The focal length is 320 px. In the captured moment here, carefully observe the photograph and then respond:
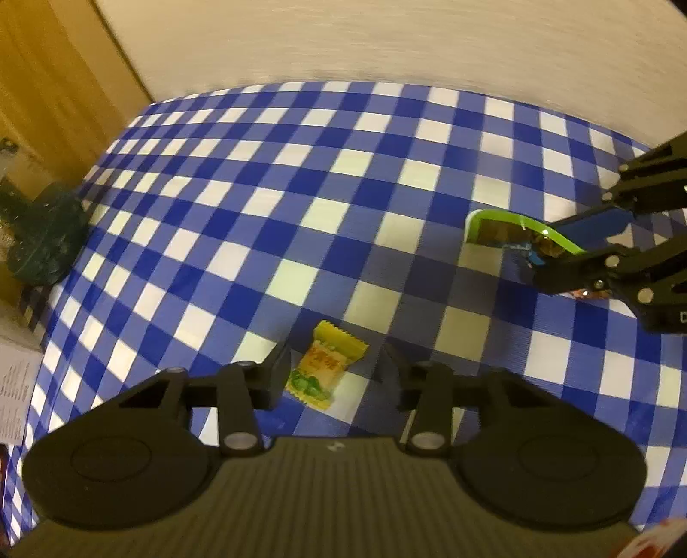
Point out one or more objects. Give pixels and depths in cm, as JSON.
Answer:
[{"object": "yellow candy packet", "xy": [326, 374], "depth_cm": 16.6}, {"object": "blue checked tablecloth", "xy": [326, 172], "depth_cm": 24.8}]

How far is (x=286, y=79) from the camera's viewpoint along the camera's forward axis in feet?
1.100

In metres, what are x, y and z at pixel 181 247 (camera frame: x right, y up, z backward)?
(-0.127, 0.020, -0.245)

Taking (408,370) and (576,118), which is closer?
(408,370)

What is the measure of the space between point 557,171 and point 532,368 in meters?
0.162

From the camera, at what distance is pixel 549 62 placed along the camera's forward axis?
7.73 inches

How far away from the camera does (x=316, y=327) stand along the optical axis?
184mm

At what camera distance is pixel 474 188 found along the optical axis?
8.41 inches

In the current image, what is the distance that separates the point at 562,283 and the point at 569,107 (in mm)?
228

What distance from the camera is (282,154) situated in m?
0.269

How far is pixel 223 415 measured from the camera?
0.227 feet

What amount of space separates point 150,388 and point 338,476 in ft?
0.198

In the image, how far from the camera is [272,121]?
29.8 cm

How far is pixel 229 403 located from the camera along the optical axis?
0.075m

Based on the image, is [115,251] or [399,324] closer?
[399,324]

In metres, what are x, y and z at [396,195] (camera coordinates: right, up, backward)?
(0.045, 0.055, -0.224)

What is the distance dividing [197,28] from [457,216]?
0.374m

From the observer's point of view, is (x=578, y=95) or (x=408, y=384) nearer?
(x=408, y=384)
